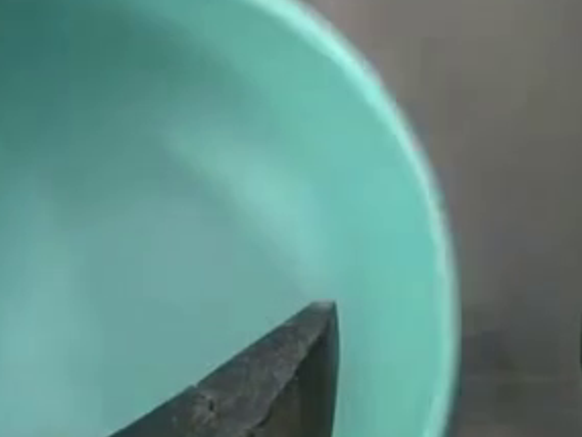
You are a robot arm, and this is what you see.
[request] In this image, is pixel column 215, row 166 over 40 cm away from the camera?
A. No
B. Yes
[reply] A
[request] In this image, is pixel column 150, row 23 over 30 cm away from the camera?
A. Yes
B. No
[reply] B
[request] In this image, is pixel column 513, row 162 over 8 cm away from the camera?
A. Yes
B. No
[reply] A
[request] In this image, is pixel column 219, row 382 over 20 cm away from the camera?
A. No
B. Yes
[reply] A
